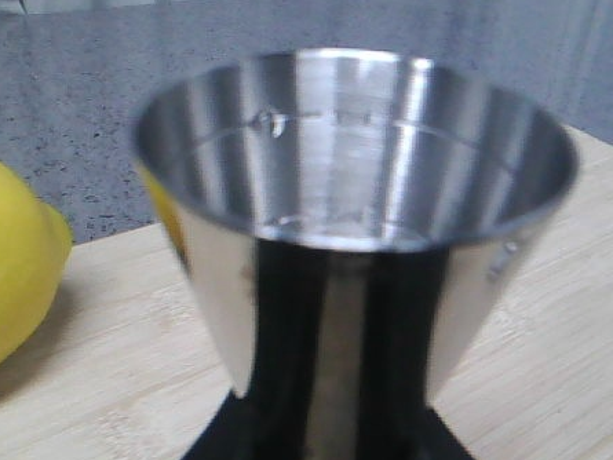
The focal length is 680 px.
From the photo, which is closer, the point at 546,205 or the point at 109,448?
the point at 546,205

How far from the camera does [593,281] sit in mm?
248

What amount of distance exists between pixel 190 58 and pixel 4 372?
1.022 ft

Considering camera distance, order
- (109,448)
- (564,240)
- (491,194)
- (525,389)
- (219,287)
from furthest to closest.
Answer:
(564,240) → (525,389) → (109,448) → (491,194) → (219,287)

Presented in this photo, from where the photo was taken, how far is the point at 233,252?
6.0cm

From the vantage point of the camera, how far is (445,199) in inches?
3.89

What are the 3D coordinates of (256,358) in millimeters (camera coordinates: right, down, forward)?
(-5, 14, 72)

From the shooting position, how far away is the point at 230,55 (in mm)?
475

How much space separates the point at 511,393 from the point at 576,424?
0.02m

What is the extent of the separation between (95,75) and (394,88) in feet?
1.21

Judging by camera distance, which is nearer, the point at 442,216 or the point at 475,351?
the point at 442,216

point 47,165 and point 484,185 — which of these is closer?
point 484,185

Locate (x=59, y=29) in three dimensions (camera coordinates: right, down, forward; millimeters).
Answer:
(-175, -142, 492)

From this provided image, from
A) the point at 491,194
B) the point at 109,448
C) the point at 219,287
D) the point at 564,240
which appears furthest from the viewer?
the point at 564,240

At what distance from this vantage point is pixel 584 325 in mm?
227

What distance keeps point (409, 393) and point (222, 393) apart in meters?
0.13

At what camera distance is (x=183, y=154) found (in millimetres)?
89

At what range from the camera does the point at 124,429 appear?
0.18m

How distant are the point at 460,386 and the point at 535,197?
0.13m

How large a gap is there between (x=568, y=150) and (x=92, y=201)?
25.9 cm

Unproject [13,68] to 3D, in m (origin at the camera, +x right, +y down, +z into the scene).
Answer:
(-0.180, -0.100, 0.427)

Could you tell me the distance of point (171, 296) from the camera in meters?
0.23

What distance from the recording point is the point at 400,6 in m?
0.61
